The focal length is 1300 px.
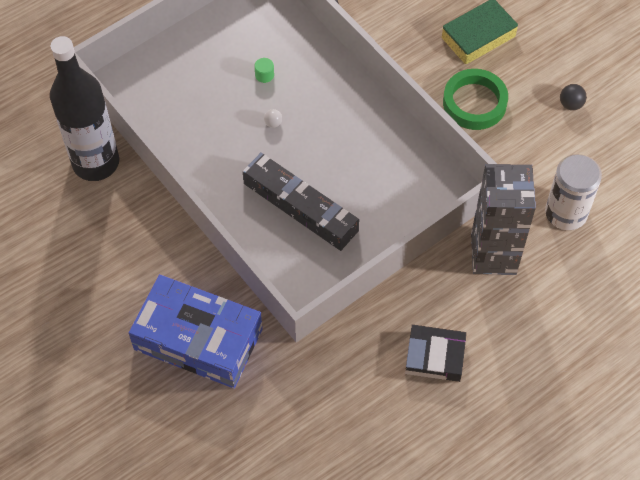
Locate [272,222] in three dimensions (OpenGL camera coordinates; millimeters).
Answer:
(-73, 27, -2000)

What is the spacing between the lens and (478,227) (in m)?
1.891

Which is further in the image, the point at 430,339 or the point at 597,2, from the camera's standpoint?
the point at 597,2

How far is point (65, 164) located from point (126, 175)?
100 millimetres

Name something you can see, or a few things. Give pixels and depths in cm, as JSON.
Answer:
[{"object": "box", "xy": [301, 201], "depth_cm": 197.2}]

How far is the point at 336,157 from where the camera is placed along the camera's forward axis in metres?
2.056

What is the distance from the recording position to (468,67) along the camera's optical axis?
2142 mm

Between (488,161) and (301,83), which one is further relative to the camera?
(301,83)

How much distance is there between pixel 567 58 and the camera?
84.65 inches

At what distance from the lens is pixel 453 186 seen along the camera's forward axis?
202.9 centimetres

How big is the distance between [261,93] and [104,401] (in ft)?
1.887

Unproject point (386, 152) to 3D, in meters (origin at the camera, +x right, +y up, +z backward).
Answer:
(0.106, 0.139, -2.060)

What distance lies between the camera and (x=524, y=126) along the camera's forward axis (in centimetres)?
208.6

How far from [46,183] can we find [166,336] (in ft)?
1.198

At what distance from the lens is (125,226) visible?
200.1 cm

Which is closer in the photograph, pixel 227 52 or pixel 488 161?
pixel 488 161

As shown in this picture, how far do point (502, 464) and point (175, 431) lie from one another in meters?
0.463

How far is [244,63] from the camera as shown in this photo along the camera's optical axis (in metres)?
2.144
